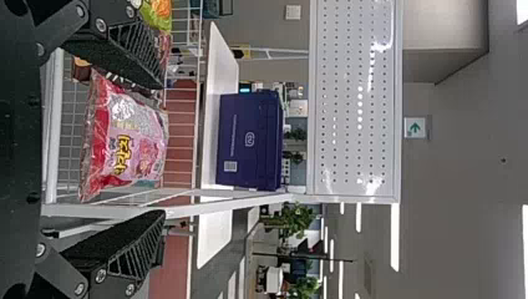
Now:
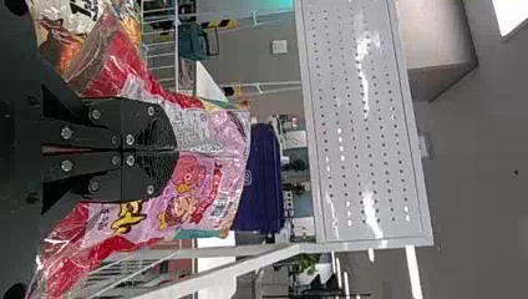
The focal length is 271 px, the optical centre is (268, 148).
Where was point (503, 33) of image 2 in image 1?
[520, 20]
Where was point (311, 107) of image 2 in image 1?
[315, 81]
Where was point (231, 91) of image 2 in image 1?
[240, 54]
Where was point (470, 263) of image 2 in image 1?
[446, 239]
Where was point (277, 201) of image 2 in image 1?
[275, 163]
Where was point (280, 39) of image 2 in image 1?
[295, 4]
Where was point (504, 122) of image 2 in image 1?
[502, 112]
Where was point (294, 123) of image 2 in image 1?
[300, 92]
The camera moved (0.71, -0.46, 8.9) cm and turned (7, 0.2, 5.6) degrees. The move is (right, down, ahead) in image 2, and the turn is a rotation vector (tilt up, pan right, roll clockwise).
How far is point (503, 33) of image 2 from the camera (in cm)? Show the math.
In image 1: (520, 20)
Lens distortion: small
Corrected for the turn = (520, 20) rotated by (-7, -0.2, -5.6) degrees = (494, 37)
Parallax in x = 494 - 503 = -9 px, too small to triangulate
Depth ≈ 183.3 cm
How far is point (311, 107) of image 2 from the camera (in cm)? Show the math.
In image 1: (315, 81)
Lens distortion: small
Corrected for the turn = (315, 81) rotated by (-7, -0.2, -5.6) degrees = (308, 111)
Parallax in y = 111 - 107 = 4 px, too small to triangulate
Depth ≈ 49.6 cm
